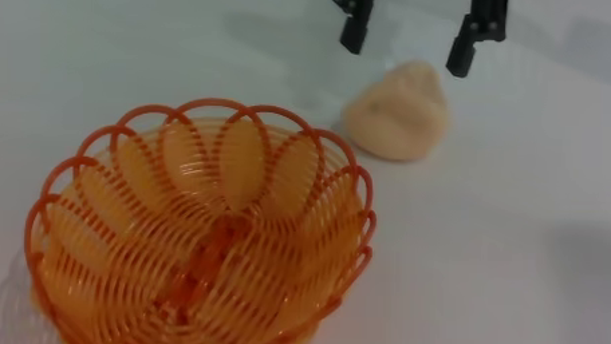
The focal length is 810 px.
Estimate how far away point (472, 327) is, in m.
0.376
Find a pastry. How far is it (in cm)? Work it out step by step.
Location: (398, 115)
Edge pixels: (363, 150), (440, 85)
Size in pixels = √((440 - 363)² + (150 - 85)²) = 101 px
True size ≈ 5.9 cm
Distance = focal length × true size / size in pixels = 810 × 5.9 / 101 = 47.3 cm
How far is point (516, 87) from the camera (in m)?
0.595
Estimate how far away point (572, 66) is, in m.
0.642
